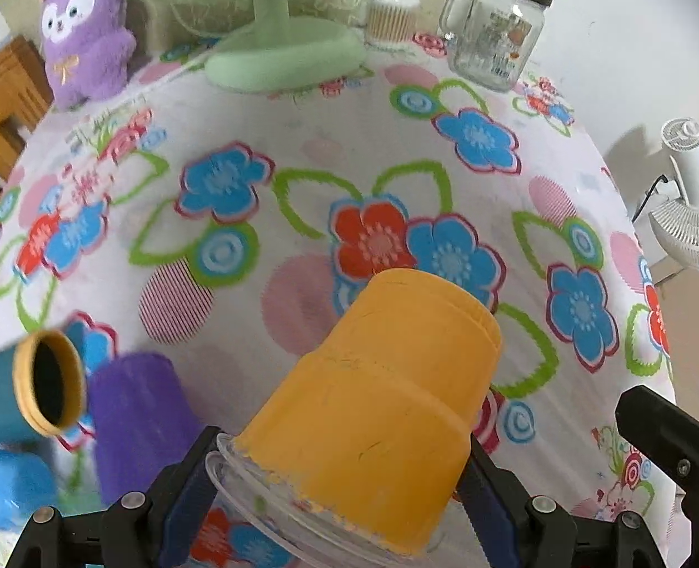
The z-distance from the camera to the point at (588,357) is 20.6 centimetres.
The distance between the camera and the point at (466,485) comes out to 8.7 centimetres.
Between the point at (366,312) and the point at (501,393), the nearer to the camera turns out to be the point at (366,312).
